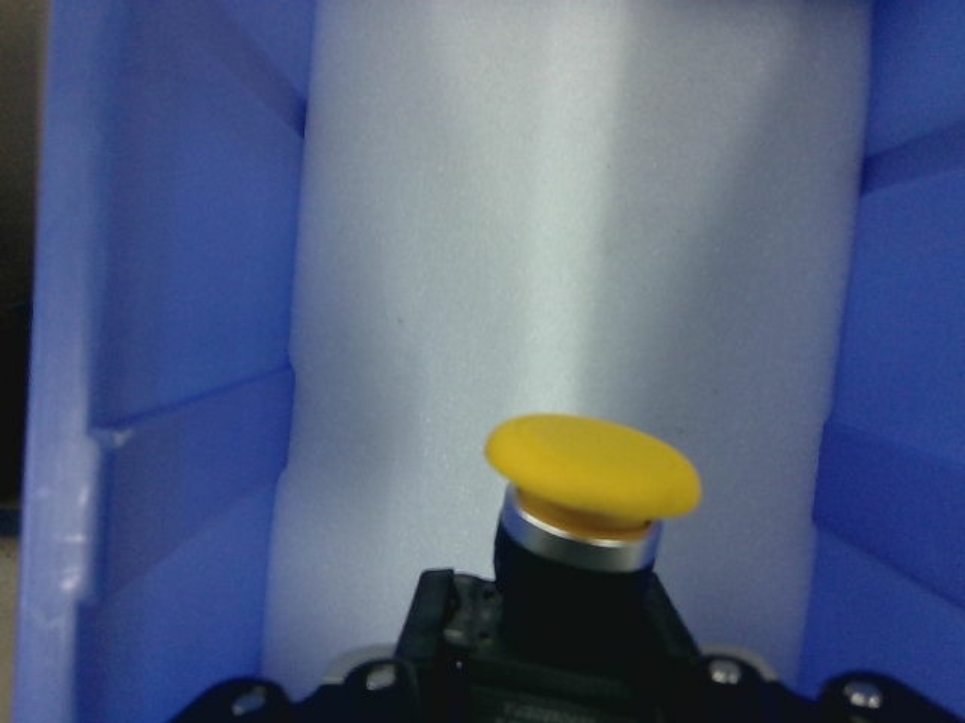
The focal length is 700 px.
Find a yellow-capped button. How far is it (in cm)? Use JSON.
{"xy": [594, 478], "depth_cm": 13.3}
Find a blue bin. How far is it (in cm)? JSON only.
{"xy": [175, 119], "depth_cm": 13.2}
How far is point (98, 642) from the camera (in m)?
0.121
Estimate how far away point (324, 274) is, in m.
0.222
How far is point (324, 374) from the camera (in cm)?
22.5
